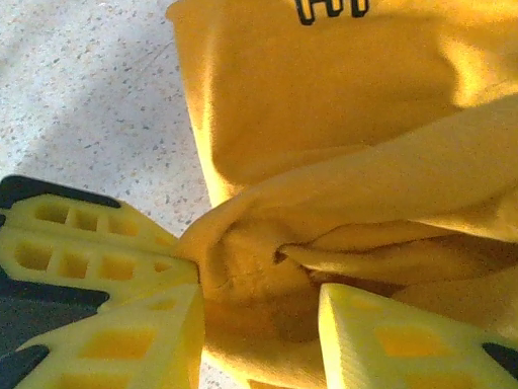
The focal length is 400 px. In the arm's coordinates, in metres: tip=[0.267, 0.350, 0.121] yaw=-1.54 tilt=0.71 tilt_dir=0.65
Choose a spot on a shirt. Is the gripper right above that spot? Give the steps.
Shirt: at (264, 284)
Going straight down, the gripper lands at: (321, 271)
Error right in the image ~ -0.019 m
Error up in the image ~ -0.005 m
Image right, in the arm's axes = (cos(yaw), sin(yaw)) = (cos(-1.54), sin(-1.54)) = (0.031, -1.000)
Image up, in the arm's axes = (-sin(yaw), cos(yaw)) = (1.000, 0.031)
Move = error right * image right + error up * image up = -0.019 * (0.031, -1.000) + (-0.005) * (1.000, 0.031) = (-0.006, 0.019) m
New position = tip + move = (0.267, 0.350) + (-0.006, 0.019) = (0.261, 0.369) m
Length of the move = sqrt((-0.006)**2 + 0.019**2) = 0.01992 m
Lined up (within 0.02 m)? 0.01992 < 0.02, so yes
